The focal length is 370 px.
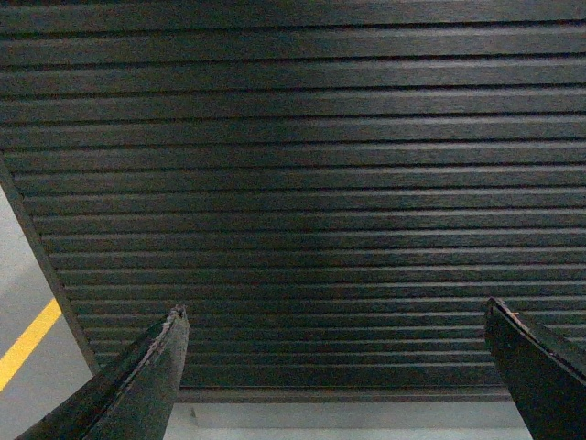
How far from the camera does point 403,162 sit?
32.8 centimetres

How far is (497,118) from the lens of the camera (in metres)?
0.31

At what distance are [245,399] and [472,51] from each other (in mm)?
470

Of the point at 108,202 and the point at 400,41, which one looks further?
the point at 108,202

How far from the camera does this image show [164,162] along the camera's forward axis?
0.33 meters

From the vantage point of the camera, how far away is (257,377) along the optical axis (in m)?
0.47

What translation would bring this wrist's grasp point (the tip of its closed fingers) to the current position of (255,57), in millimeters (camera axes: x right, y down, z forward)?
(-46, -155, 185)

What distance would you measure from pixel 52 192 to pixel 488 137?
0.41 meters

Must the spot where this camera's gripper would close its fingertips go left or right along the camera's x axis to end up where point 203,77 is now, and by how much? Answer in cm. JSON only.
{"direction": "left", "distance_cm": 8.8}

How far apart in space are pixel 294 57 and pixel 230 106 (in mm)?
65

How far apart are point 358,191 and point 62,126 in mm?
267

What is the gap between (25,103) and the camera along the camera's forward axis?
0.995 ft

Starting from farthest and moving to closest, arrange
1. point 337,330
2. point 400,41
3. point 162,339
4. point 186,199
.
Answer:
1. point 337,330
2. point 186,199
3. point 400,41
4. point 162,339

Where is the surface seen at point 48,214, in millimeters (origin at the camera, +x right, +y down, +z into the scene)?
(-253, -12, 361)

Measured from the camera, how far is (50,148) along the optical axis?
326 mm

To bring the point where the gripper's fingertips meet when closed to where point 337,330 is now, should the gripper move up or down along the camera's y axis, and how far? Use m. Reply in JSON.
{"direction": "down", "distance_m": 0.098}

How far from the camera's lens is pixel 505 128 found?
0.32 meters

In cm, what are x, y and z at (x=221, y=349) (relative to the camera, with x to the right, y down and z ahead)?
(-10.3, 15.4, 45.7)

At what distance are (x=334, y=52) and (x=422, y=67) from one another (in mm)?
71

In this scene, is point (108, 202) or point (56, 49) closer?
point (56, 49)

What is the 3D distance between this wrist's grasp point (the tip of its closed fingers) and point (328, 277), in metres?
0.29

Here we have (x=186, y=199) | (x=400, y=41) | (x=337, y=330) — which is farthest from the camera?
(x=337, y=330)

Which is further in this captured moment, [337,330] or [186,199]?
[337,330]

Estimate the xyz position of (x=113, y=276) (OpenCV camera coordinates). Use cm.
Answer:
(-20.5, 5.4, 39.4)

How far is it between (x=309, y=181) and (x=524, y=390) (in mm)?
268

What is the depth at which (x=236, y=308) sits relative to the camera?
419mm

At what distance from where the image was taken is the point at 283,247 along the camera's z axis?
374 millimetres
